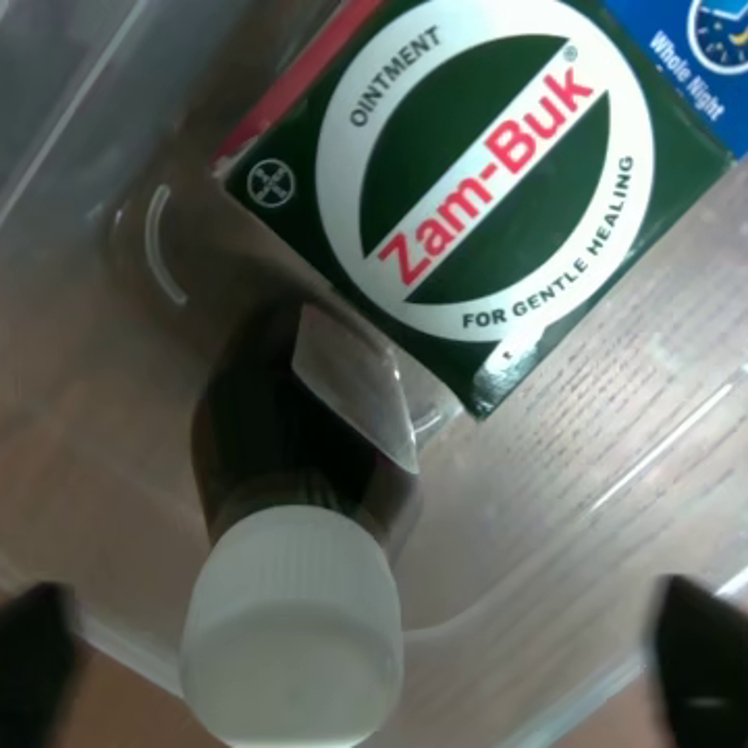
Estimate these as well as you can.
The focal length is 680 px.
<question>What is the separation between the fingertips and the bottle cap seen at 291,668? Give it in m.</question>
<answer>About 0.012 m from the bottle cap seen at 291,668.</answer>
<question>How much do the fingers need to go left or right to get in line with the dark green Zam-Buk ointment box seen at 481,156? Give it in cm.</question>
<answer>2.3 cm right or so.</answer>
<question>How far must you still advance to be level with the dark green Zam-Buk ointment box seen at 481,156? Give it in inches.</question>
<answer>Something like 1.7 in.</answer>
